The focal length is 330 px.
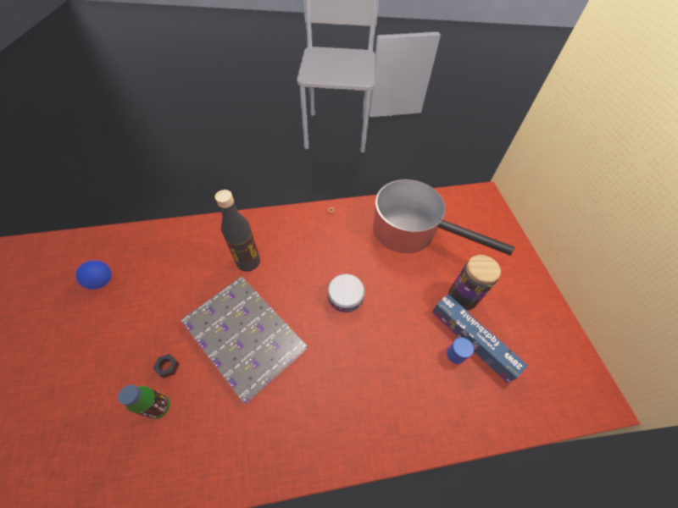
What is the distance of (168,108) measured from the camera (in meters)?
2.456

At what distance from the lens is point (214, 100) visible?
8.298ft

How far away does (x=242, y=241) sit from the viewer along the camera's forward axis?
70.9 centimetres

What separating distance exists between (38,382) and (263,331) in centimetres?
44.4

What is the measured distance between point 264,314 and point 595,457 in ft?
4.676

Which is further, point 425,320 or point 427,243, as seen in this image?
point 427,243

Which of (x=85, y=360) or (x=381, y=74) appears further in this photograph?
(x=381, y=74)

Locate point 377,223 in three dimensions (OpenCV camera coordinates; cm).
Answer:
(9.6, -7.7, 82.5)

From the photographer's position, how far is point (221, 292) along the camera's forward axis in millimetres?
756

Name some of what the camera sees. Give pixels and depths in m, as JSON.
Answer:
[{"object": "bottle", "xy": [144, 401], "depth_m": 0.555}, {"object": "can", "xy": [346, 293], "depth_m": 0.739}, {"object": "cylinder", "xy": [459, 350], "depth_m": 0.658}, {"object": "ball", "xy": [93, 274], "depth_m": 0.725}]

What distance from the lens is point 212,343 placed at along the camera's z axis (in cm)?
69.1

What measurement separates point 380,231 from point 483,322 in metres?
0.317

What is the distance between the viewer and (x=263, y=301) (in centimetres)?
74.6

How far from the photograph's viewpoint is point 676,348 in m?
0.556

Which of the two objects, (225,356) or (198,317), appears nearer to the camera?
(225,356)

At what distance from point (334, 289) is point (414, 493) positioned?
37.40 inches

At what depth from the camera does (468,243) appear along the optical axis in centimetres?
86.7

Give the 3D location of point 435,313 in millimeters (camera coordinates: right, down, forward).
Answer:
(217, 134, 746)
